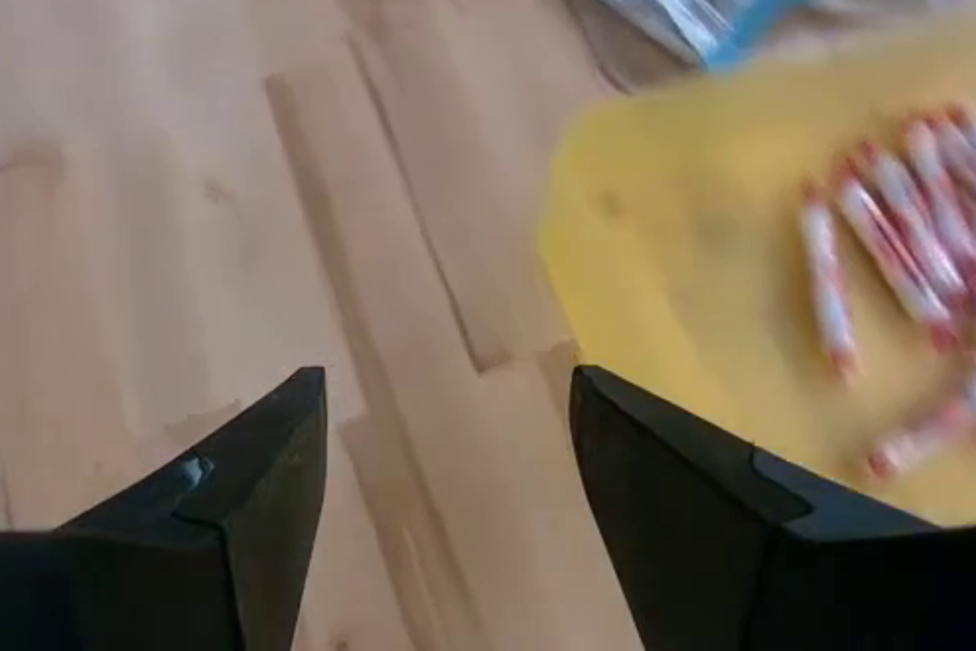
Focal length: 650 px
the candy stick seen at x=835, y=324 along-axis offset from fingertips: 139 mm.
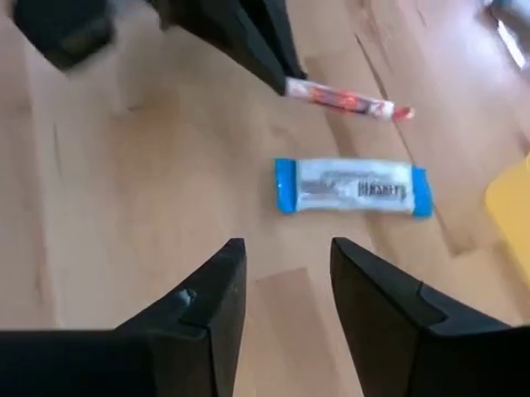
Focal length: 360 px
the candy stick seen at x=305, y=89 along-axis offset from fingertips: 108 mm.
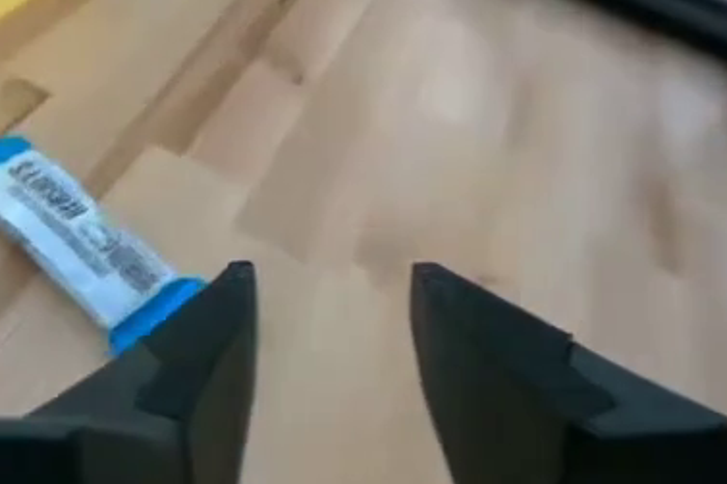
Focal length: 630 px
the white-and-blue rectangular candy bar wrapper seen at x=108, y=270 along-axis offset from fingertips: 68 mm.
